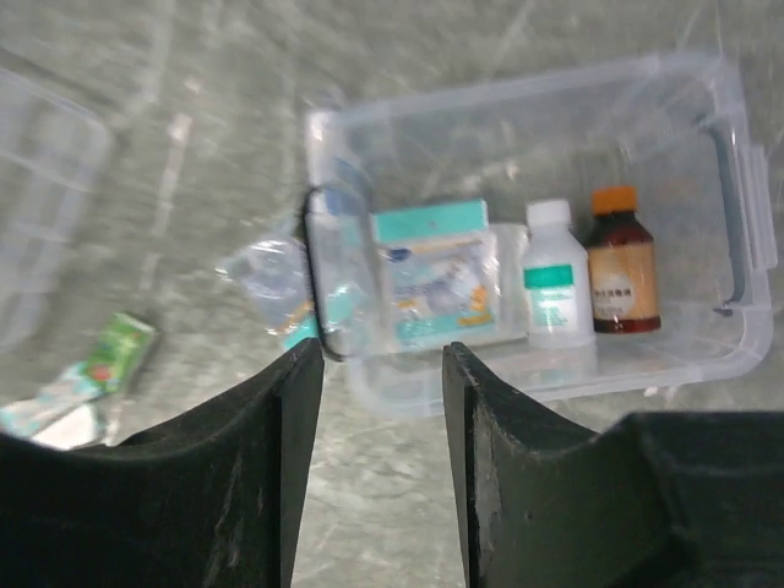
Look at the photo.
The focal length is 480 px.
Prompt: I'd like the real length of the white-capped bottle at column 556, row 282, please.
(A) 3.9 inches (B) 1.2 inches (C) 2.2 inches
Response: A

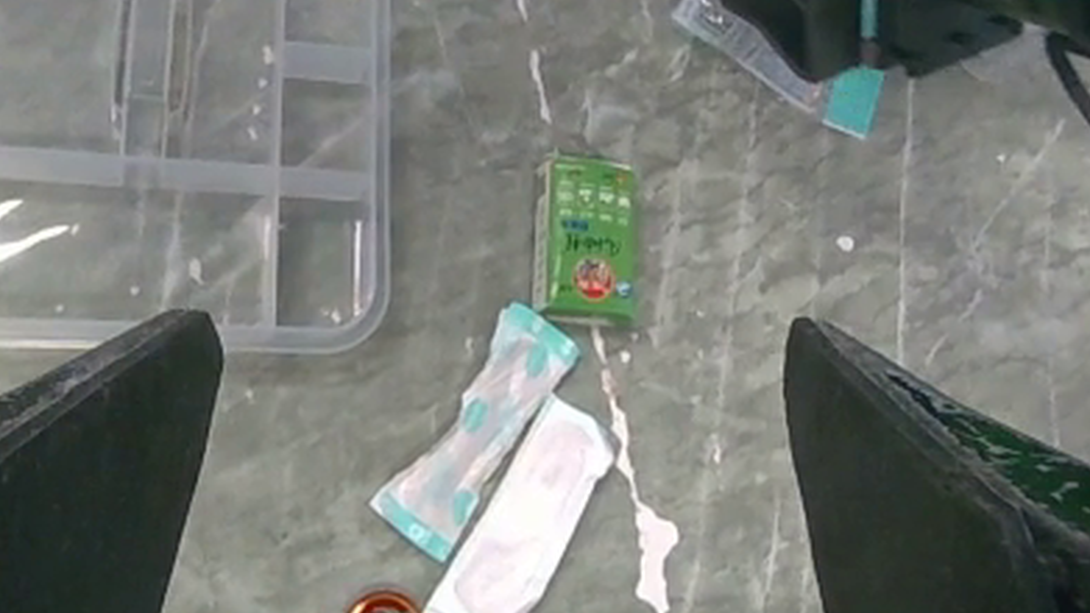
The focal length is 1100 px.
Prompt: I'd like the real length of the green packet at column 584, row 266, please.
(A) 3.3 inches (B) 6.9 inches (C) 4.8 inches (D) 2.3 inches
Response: D

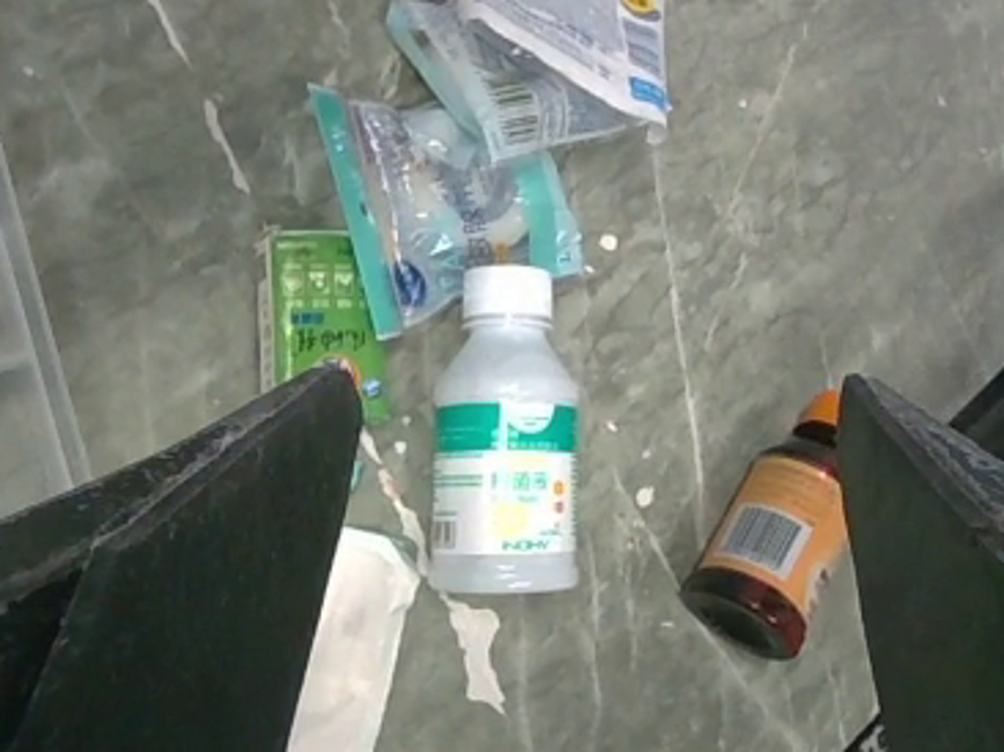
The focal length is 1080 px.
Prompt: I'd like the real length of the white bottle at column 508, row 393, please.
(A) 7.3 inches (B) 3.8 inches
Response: B

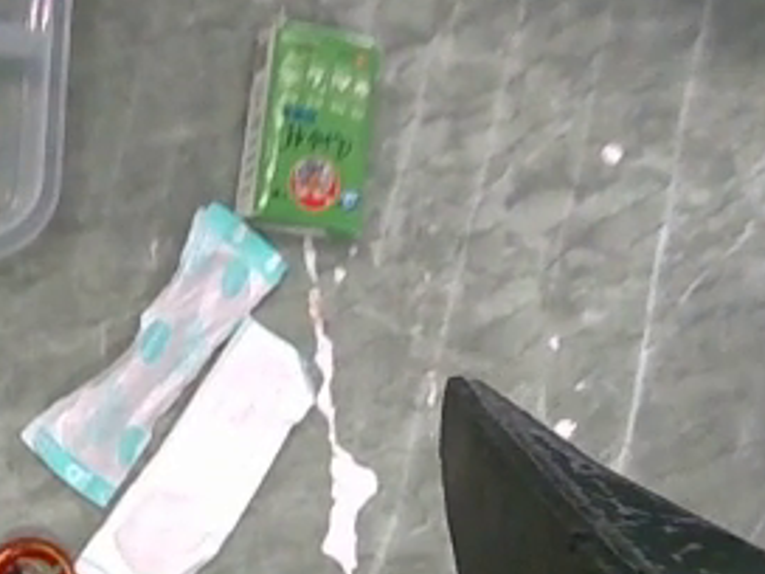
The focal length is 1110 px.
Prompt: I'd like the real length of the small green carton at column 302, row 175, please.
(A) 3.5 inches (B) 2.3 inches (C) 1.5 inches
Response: B

